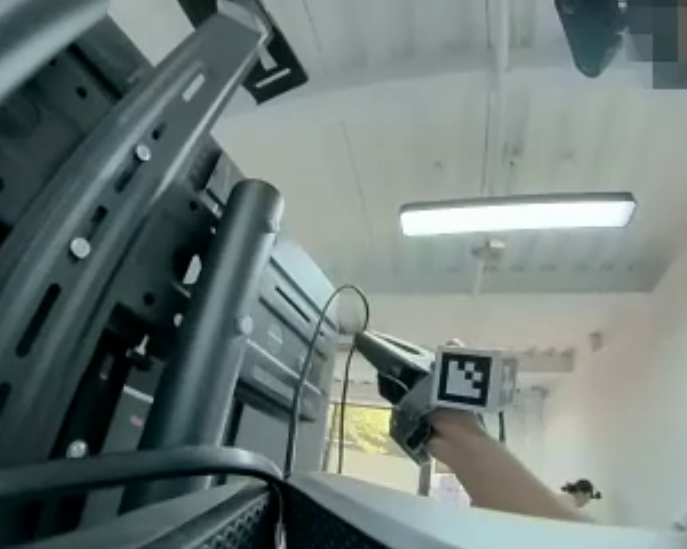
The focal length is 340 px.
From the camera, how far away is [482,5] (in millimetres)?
1265

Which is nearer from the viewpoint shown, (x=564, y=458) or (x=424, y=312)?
(x=424, y=312)

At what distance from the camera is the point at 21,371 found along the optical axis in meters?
0.128

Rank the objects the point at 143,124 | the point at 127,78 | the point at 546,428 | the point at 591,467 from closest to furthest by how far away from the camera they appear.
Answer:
the point at 143,124
the point at 127,78
the point at 591,467
the point at 546,428

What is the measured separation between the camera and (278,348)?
0.355m

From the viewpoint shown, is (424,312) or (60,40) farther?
(424,312)

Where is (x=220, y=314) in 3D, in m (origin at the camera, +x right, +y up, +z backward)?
(-0.084, -0.027, -0.227)

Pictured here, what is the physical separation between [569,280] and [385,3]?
2.516 metres

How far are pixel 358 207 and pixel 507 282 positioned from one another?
1.443 metres

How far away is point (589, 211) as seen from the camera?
161.4cm

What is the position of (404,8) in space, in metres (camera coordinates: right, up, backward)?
(0.296, 1.155, -1.323)

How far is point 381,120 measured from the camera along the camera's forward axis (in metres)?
1.815

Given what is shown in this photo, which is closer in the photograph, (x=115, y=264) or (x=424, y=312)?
(x=115, y=264)

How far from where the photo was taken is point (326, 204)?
243.8 centimetres

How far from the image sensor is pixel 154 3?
1.278m

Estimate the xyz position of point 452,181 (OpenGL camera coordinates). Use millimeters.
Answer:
(680, 575, -2123)

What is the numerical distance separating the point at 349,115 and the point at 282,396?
5.708 feet

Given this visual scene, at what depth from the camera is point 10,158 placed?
13.7cm

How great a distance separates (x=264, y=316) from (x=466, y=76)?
4.938 feet

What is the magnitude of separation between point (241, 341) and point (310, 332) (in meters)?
0.197

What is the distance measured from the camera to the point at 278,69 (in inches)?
20.33

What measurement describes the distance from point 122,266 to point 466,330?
13.380 ft

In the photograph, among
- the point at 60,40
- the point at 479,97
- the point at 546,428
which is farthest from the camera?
the point at 546,428
